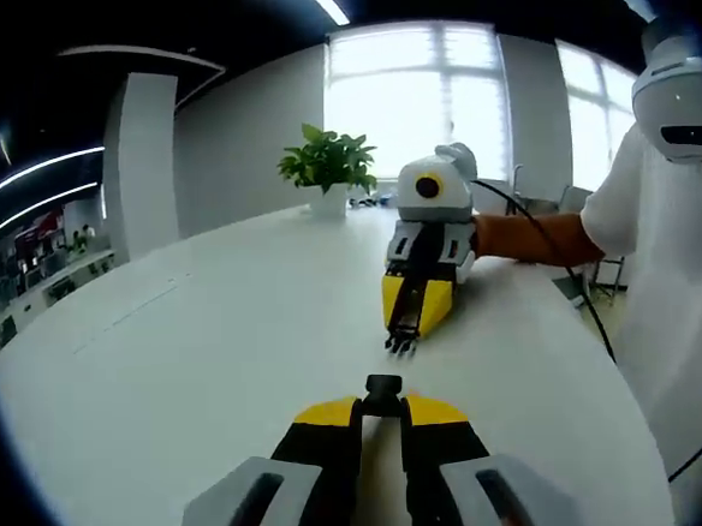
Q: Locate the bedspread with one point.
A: I can't find the bedspread in this picture.
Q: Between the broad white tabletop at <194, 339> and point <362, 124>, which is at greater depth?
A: point <362, 124>
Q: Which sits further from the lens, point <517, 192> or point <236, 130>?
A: point <236, 130>
